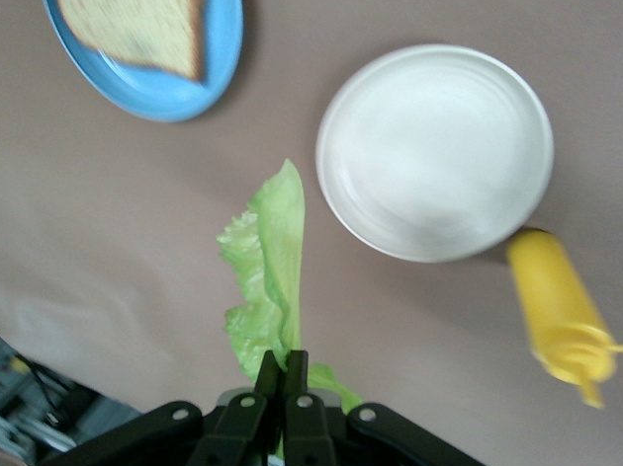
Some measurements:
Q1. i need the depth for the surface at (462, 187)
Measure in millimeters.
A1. 358 millimeters

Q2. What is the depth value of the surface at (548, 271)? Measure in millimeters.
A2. 308 millimeters

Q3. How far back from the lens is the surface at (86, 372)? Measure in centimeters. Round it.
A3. 74 centimeters

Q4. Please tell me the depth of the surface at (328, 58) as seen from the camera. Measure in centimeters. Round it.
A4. 34 centimeters

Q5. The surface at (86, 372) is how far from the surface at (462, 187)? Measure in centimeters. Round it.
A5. 76 centimeters

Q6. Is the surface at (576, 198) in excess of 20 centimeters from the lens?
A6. Yes

